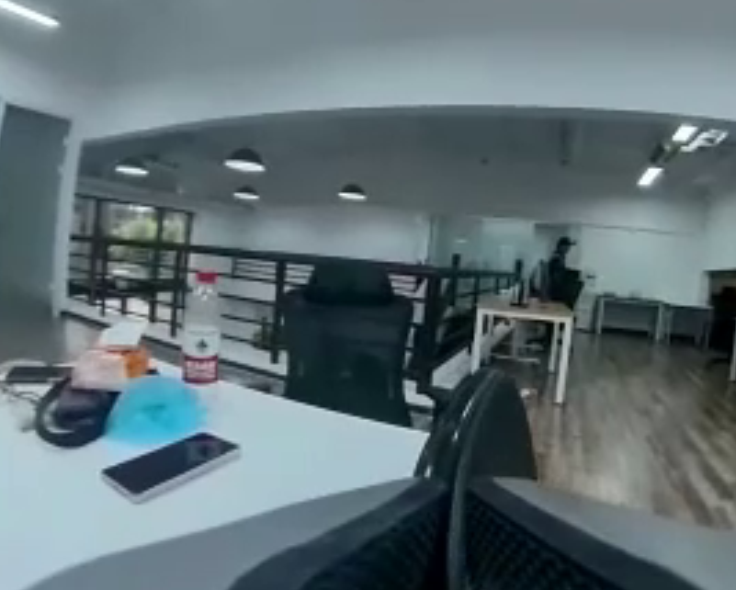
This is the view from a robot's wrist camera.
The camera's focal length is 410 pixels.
Q: Between the point at (649,505) and the point at (392,210), which is nearer the lens?
[1] the point at (392,210)
[2] the point at (649,505)
A: 2
Q: How far from the camera would you say the point at (538,53) is?
[1] 4.34 m
[2] 13.78 m
[3] 2.43 m
[4] 7.73 m
A: 3
Q: distance the point at (106,450) and the point at (332,439)
[1] 0.34 m
[2] 0.22 m
[3] 0.53 m
[4] 0.15 m
A: 1
Q: What depth does the camera see the point at (323,23) at?
[1] 1.95 m
[2] 3.18 m
[3] 1.20 m
A: 2
Q: Give me the range from the camera to the point at (136,519).
[1] 0.43 m
[2] 0.15 m
[3] 0.25 m
[4] 0.73 m
A: 1
Q: the camera and the point at (332,439) less than 0.3 m apart?
[1] No
[2] Yes
A: 1
Q: How far is the point at (106,450) from where the picture was taken?
[1] 1.07 m
[2] 0.56 m
[3] 0.29 m
A: 2
